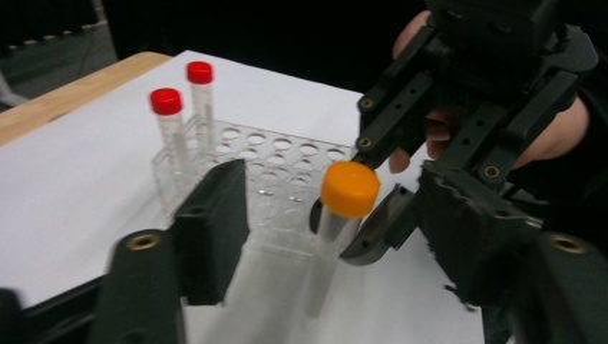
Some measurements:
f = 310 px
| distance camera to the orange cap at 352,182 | 11 centimetres |
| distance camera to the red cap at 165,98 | 21 centimetres |
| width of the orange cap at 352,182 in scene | 2 centimetres |
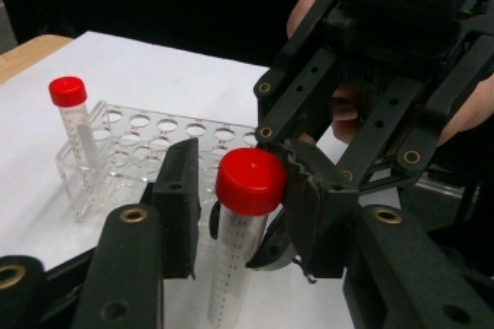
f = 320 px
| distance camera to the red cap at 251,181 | 9 centimetres |
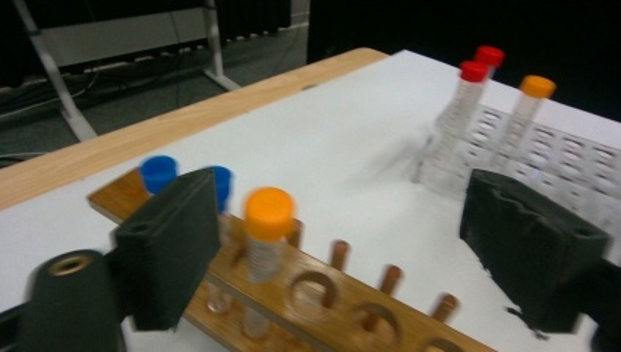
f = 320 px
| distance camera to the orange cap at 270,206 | 13 centimetres |
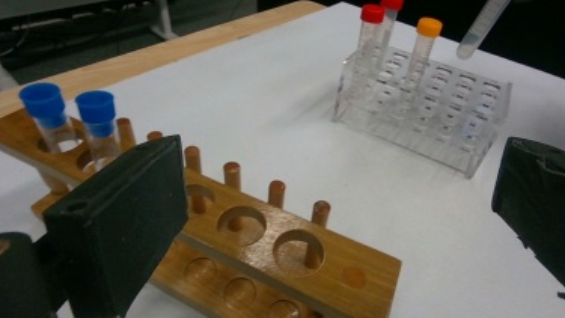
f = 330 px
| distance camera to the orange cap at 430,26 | 29 centimetres |
